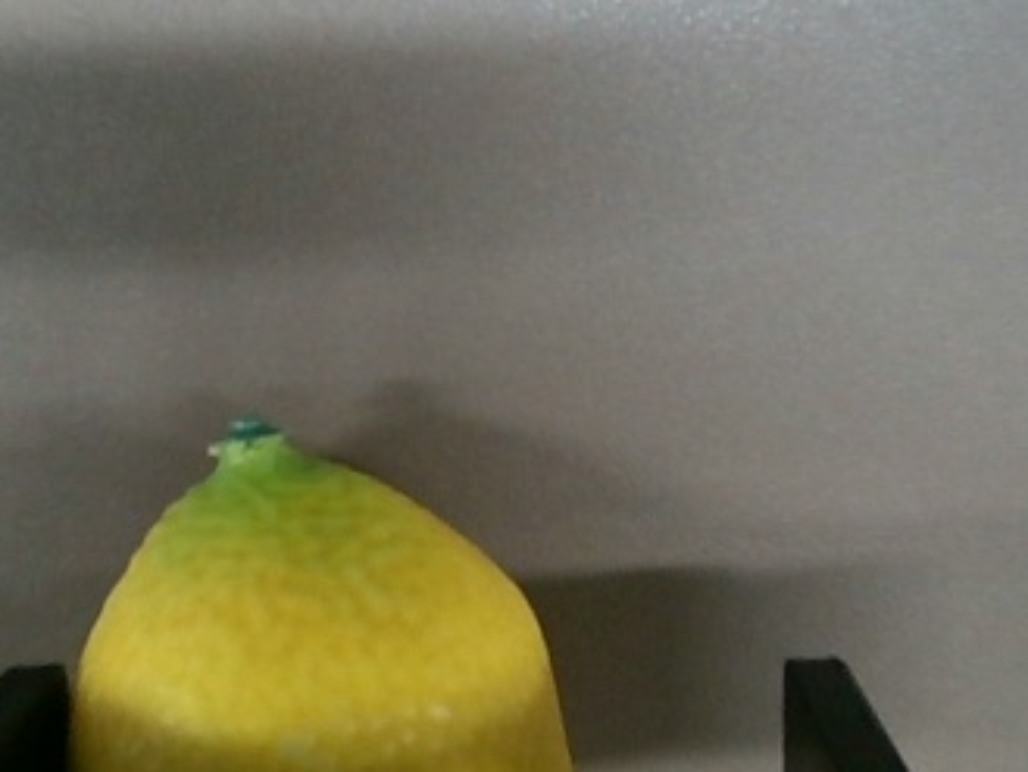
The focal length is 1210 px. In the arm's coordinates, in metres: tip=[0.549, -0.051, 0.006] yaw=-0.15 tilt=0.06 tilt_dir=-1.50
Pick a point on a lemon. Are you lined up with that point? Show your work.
Lemon: pixel (332, 739)
Where the gripper would land: (430, 679)
Offset right in the image ≈ -0.007 m
Offset up in the image ≈ 0.016 m, ignoring height (the point only appears below the landing spot because of the viewpoint)
Image right, in the arm's axes = (cos(yaw), sin(yaw)) = (cos(-0.15), sin(-0.15)) = (0.989, -0.149)
Image up, in the arm's axes = (-sin(yaw), cos(yaw)) = (0.149, 0.989)
Move = offset right × image right + offset up × image up = -0.007 × (0.989, -0.149) + 0.016 × (0.149, 0.989) = (-0.005, 0.017) m
New position = tip + move = (0.549, -0.051) + (-0.005, 0.017) = (0.544, -0.034) m
Distance to move = √((-0.005)² + 0.017²) = 0.018 m
Lined up (within 0.02 m)? 0.018 < 0.02, so yes
